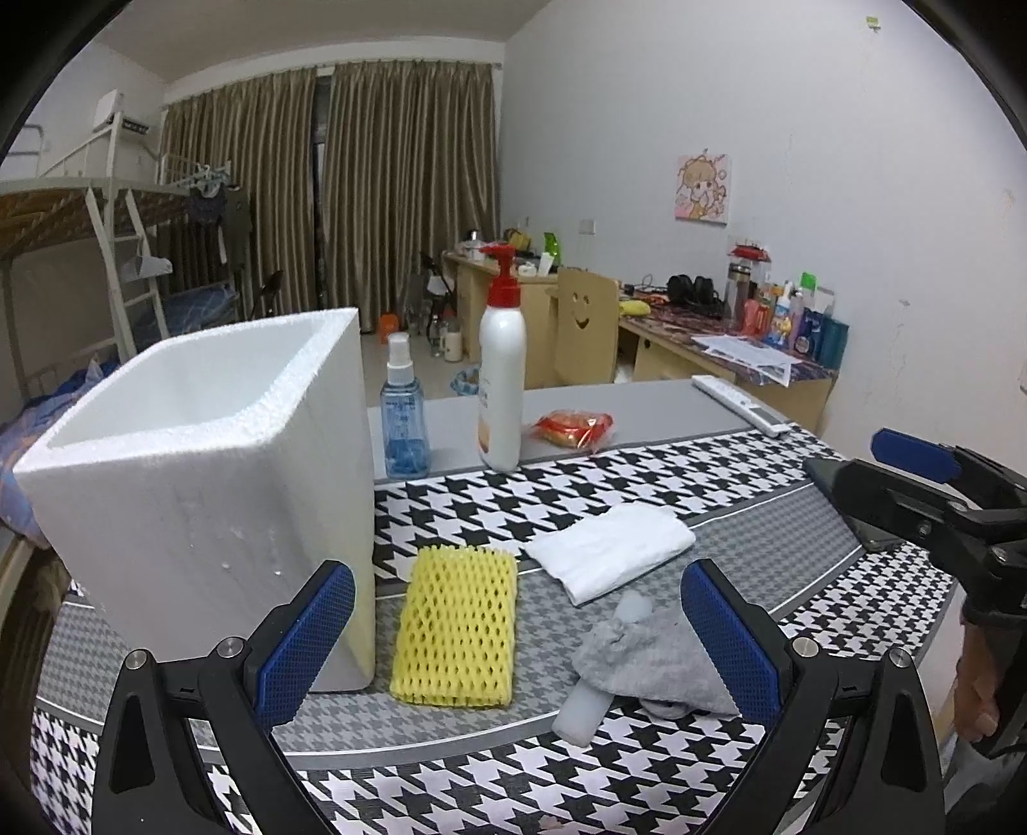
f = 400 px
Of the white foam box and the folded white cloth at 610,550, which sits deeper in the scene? The folded white cloth.
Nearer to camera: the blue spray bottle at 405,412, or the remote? The blue spray bottle.
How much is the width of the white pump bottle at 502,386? 3.8 cm.
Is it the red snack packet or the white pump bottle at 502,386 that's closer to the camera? The white pump bottle.
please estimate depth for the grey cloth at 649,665 17.6 cm.
